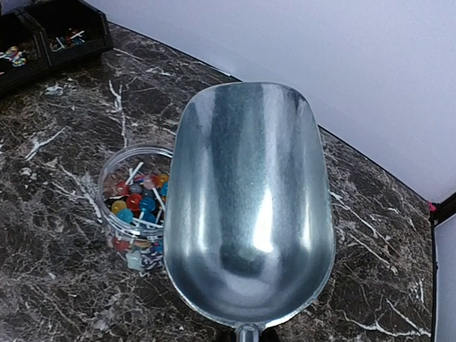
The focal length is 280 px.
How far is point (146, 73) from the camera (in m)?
0.43
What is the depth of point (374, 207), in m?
0.44
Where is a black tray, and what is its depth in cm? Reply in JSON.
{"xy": [55, 16], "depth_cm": 39.2}
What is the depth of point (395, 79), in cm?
41.3
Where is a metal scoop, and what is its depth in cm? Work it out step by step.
Pixel: (250, 237)
Endpoints: (165, 239), (333, 235)
Span in the image = sqrt((333 - 165)^2 + (239 - 235)^2) = 168 px
Physical span: about 6.4 cm
Depth = focal length * physical span / span in the image = 280 * 6.4 / 168 = 10.7 cm
